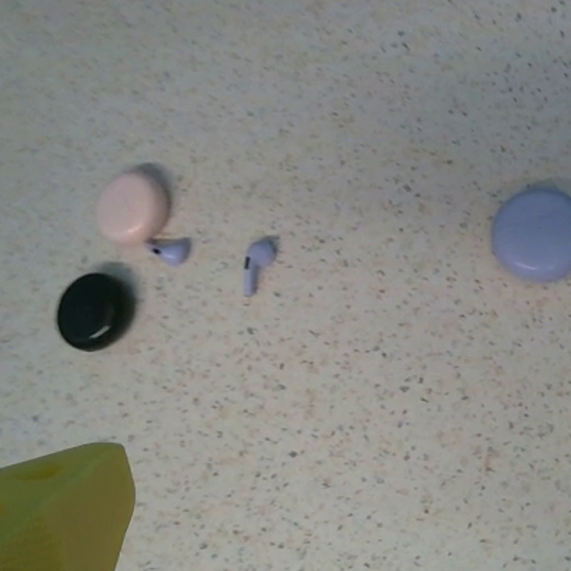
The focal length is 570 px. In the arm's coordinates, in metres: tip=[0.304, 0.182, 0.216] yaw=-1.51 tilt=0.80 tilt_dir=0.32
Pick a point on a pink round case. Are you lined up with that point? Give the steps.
Pink round case: at (131, 206)
Spot straight below the gripper: (480, 450)
Error right in the image ≈ -0.207 m
Error up in the image ≈ 0.148 m
Image right, in the arm's axes = (cos(yaw), sin(yaw)) = (cos(-1.51), sin(-1.51)) = (0.061, -0.998)
Image up, in the arm's axes = (-sin(yaw), cos(yaw)) = (0.998, 0.061)
Move = error right × image right + error up × image up = -0.207 × (0.061, -0.998) + 0.148 × (0.998, 0.061) = (0.135, 0.216) m
Goal = tip + move = (0.304, 0.182) + (0.135, 0.216) = (0.439, 0.398) m
Distance to move = √(0.135² + 0.216²) = 0.255 m
Lined up (within 0.02 m)? 0.255 ≥ 0.02, so no
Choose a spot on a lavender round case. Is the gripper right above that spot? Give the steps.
Lavender round case: at (541, 232)
Spot straight below the gripper: (480, 450)
Error right in the image ≈ 0.038 m
Error up in the image ≈ 0.103 m
Image right, in the arm's axes = (cos(yaw), sin(yaw)) = (cos(-1.51), sin(-1.51)) = (0.061, -0.998)
Image up, in the arm's axes = (-sin(yaw), cos(yaw)) = (0.998, 0.061)
Move = error right × image right + error up × image up = 0.038 × (0.061, -0.998) + 0.103 × (0.998, 0.061) = (0.105, -0.032) m
Goal = tip + move = (0.304, 0.182) + (0.105, -0.032) = (0.409, 0.150) m
Distance to move = √(0.105² + (-0.032)²) = 0.110 m
Lined up (within 0.02 m)? 0.110 ≥ 0.02, so no
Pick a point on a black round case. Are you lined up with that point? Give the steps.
Black round case: at (95, 310)
Spot straight below the gripper: (480, 450)
Error right in the image ≈ -0.224 m
Error up in the image ≈ 0.081 m
Image right, in the arm's axes = (cos(yaw), sin(yaw)) = (cos(-1.51), sin(-1.51)) = (0.061, -0.998)
Image up, in the arm's axes = (-sin(yaw), cos(yaw)) = (0.998, 0.061)
Move = error right × image right + error up × image up = -0.224 × (0.061, -0.998) + 0.081 × (0.998, 0.061) = (0.067, 0.228) m
Goal = tip + move = (0.304, 0.182) + (0.067, 0.228) = (0.371, 0.410) m
Distance to move = √(0.067² + 0.228²) = 0.238 m
Lined up (within 0.02 m)? 0.238 ≥ 0.02, so no
